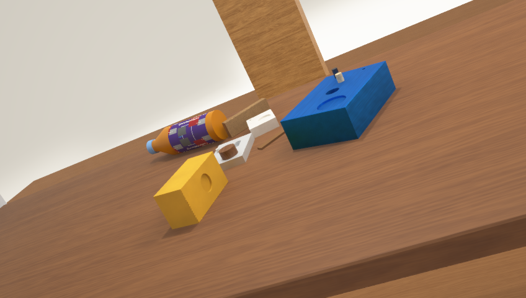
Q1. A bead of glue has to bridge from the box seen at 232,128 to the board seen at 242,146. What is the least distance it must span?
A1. 6 cm

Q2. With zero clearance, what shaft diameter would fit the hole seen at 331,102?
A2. 4 cm

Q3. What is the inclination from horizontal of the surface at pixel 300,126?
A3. 90 deg

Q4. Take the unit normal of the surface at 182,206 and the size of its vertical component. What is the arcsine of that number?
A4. 0 deg

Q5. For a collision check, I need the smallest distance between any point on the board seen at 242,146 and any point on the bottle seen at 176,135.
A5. 5 cm

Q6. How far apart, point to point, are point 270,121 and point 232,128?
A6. 10 cm

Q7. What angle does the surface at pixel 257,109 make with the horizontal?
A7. 90 deg

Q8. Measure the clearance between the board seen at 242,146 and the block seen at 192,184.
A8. 5 cm

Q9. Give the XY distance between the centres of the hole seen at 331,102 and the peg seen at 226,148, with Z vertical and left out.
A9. 20 cm

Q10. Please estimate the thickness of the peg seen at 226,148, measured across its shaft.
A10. 3 cm

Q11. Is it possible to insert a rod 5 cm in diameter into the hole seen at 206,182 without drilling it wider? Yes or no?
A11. no

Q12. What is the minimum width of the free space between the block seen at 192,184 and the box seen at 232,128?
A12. 20 cm

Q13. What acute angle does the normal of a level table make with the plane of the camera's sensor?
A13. 18 deg

